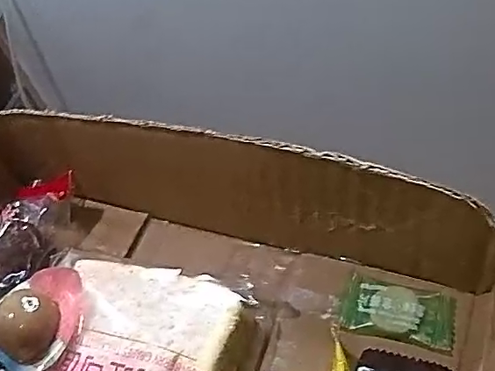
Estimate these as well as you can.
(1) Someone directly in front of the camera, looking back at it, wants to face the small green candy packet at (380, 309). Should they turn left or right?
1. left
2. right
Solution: 1
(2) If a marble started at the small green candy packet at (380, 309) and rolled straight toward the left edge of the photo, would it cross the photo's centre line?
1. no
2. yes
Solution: 2
